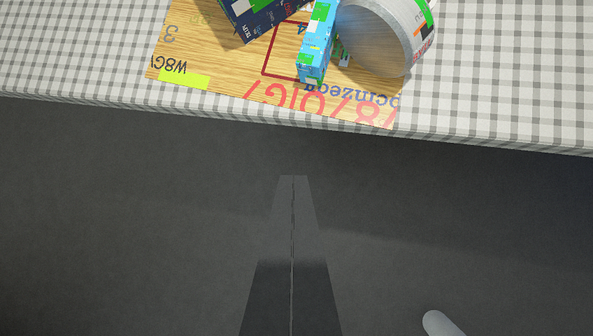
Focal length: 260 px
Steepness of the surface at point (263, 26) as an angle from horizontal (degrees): 90
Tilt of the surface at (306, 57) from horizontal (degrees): 0
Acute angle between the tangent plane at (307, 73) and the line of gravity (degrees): 0
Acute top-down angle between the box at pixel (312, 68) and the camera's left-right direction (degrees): 72
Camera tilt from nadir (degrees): 12
